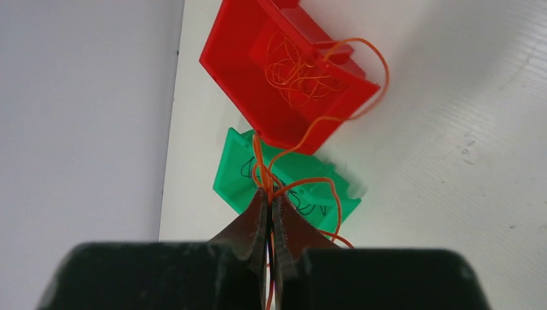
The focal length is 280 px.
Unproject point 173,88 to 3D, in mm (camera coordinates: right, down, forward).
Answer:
(-201, -139, 559)

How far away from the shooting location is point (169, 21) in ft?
1.546

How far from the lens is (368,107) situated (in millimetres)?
318

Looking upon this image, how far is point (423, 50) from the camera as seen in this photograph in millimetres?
266

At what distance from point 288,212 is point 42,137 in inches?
20.32

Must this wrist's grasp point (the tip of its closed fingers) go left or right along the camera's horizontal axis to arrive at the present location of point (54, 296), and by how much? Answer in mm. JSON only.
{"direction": "left", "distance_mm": 22}

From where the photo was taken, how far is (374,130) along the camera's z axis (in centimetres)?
32.3

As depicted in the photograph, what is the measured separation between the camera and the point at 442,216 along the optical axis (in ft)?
1.010

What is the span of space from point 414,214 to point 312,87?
195mm

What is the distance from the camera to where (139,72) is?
1.612ft

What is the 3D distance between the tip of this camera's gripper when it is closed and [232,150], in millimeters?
234

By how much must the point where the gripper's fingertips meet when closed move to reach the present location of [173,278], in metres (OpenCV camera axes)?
(-0.010, -0.005, -0.119)

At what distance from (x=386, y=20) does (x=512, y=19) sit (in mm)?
99

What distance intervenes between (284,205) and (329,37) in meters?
0.259

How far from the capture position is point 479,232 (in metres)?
0.289

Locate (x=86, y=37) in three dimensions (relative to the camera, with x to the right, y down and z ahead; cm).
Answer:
(-27.9, -17.8, 40.9)

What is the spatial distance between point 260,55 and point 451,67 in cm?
22.9

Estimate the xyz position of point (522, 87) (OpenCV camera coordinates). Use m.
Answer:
(0.209, -0.059, 0.231)

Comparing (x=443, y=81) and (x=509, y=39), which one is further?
(x=443, y=81)

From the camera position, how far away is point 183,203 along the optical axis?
68.3 cm

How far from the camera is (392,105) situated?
11.86 inches

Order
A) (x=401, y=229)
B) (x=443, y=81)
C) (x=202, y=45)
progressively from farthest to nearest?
1. (x=202, y=45)
2. (x=401, y=229)
3. (x=443, y=81)

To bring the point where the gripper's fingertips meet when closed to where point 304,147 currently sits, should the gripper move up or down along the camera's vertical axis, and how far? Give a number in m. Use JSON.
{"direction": "up", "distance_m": 0.030}

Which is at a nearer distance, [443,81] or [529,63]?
[529,63]

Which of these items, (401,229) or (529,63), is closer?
(529,63)

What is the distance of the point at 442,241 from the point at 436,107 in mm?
155

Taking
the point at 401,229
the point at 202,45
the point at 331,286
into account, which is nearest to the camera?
the point at 331,286
